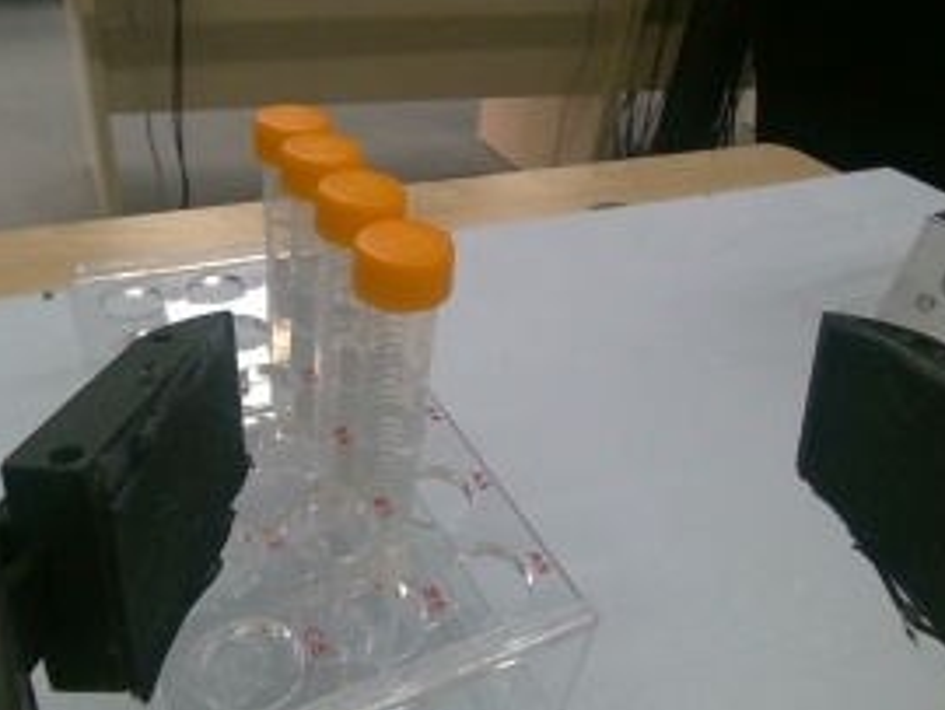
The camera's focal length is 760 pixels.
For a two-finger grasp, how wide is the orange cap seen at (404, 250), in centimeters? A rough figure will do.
Just about 2 cm.

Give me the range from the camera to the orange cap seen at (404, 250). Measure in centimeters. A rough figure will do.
15 cm from the camera.

